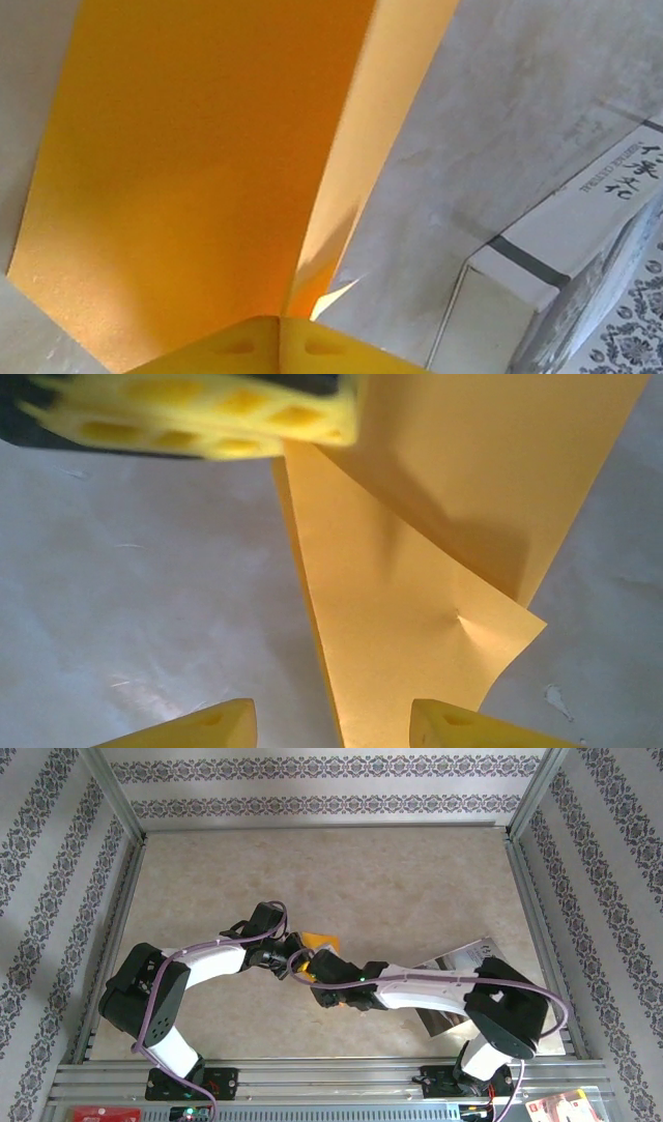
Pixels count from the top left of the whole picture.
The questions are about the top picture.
[request] How far away does the orange paper @ (225,45) sit from the point where this was shot?
[reply] 106mm
[request] how far sideways is the orange paper @ (225,45) from the tool tip
[reply] left: 10mm
[request] Up or down relative to the camera picture to get the arm pointing at the orange paper @ (225,45)?
[reply] up
